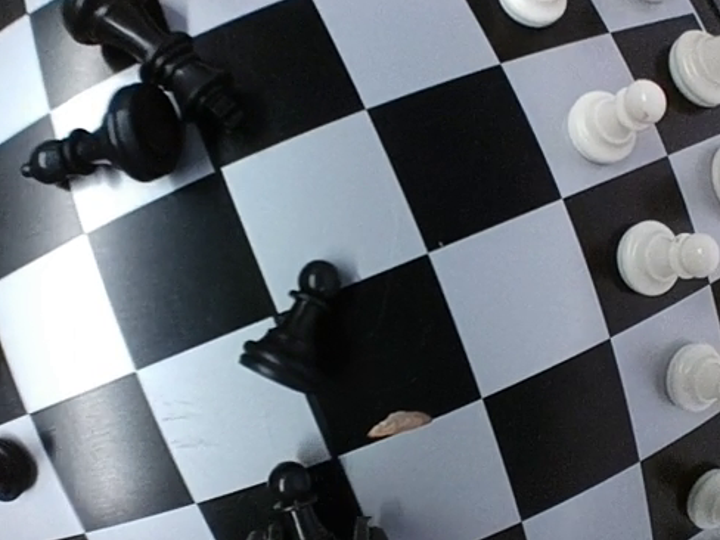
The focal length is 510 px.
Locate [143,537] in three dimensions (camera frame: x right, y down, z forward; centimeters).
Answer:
(-4.8, 6.1, 9.6)

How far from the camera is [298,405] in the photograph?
9.8 centimetres

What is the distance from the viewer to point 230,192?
3.87 inches

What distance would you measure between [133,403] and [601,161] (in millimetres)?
112

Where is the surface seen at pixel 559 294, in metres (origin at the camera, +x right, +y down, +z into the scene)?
(0.042, 0.005, 0.100)

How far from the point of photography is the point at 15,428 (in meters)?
0.10

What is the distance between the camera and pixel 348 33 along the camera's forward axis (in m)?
0.10

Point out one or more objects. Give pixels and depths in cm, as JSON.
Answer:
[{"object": "upright black pawn", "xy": [303, 528], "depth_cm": 8.3}, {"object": "small tan crumb", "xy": [399, 421], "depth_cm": 9.9}]

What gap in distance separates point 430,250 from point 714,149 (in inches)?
3.10

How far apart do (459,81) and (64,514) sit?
0.436 feet

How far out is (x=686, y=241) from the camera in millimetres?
81

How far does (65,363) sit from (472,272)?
3.50 inches

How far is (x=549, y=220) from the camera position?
10.0 centimetres

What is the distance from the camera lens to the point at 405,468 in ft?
0.32

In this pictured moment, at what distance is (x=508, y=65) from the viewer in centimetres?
10.1
